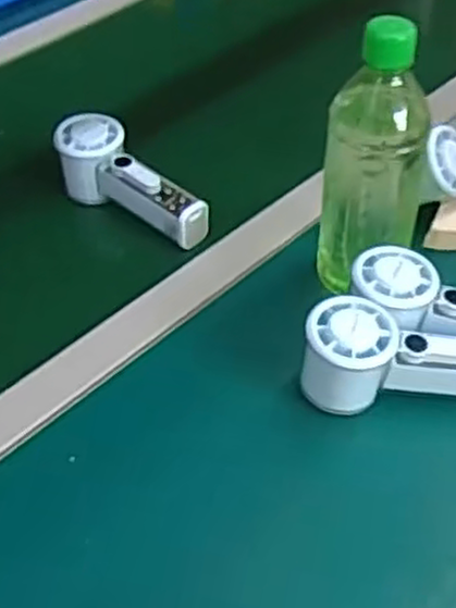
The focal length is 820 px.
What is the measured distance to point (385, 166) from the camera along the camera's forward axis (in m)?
0.534

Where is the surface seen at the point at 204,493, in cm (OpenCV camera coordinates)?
(-1.5, 12.0, 52.0)

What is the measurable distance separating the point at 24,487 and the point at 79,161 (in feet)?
1.000

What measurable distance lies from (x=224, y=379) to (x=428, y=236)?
202mm

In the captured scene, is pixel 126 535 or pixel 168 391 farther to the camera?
pixel 168 391

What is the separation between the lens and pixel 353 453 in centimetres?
54.4

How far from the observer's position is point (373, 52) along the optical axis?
493mm

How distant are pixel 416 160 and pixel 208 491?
0.255m

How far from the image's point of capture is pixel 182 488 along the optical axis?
0.518 meters

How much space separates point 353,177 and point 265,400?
0.531 ft

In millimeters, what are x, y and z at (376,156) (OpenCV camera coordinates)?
(95, -94, 525)

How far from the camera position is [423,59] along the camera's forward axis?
1.584m

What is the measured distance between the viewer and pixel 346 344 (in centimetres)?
51.0

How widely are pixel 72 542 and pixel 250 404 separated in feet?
0.496

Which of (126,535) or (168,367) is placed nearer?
(126,535)

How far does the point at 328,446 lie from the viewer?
546 mm

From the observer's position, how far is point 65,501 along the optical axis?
0.490 metres

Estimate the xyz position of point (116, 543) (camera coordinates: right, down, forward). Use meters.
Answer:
(-0.065, 0.142, 0.487)

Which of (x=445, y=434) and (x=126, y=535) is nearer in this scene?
(x=126, y=535)

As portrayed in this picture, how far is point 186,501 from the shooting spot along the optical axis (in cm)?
51.4

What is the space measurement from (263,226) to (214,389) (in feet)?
0.548
